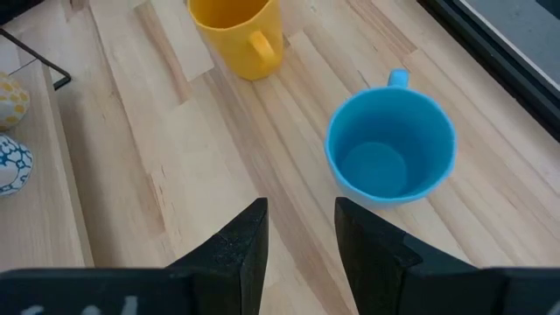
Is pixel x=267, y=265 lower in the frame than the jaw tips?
yep

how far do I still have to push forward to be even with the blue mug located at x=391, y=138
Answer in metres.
~0.166 metres

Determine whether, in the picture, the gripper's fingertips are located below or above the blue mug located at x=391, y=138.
below

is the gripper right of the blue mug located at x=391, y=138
nope

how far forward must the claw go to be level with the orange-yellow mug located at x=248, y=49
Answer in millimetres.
~213 millimetres

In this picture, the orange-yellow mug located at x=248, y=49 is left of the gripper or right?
left

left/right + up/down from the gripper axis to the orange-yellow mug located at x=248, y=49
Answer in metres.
left 0.042 metres, up 0.060 metres

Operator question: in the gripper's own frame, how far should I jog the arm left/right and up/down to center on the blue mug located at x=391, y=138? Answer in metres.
right 0.098 metres, down 0.020 metres

